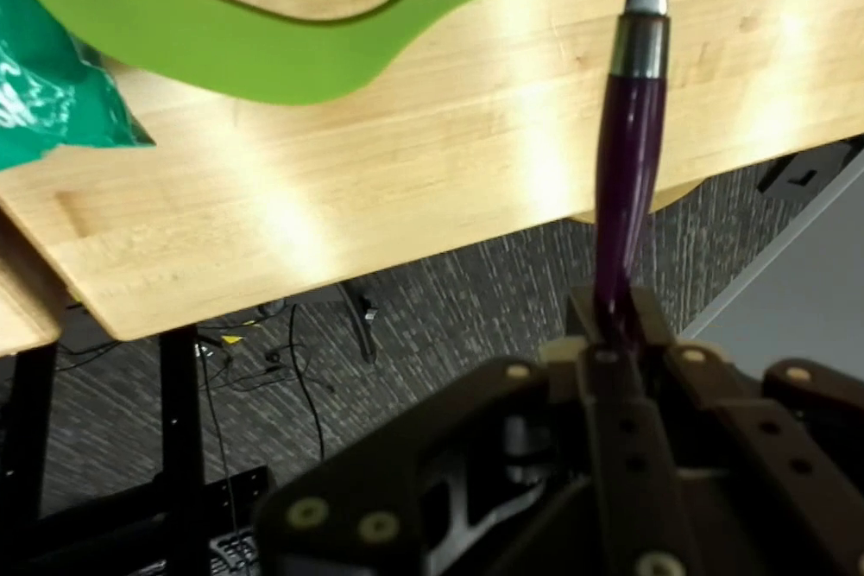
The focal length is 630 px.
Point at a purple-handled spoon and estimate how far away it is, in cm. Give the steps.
Location: (633, 110)
Opposite edges: (599, 142), (659, 149)
Apparent size = √((659 - 599)² + (149 - 142)²) = 60 px
Actual size ≈ 1.5 cm
Depth = focal length · actual size / apparent size = 630 · 1.5 / 60 = 15.8 cm
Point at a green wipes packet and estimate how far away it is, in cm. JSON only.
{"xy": [35, 102], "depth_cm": 19.1}
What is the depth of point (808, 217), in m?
1.95
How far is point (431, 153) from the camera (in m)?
0.31
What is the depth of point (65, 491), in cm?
190.0
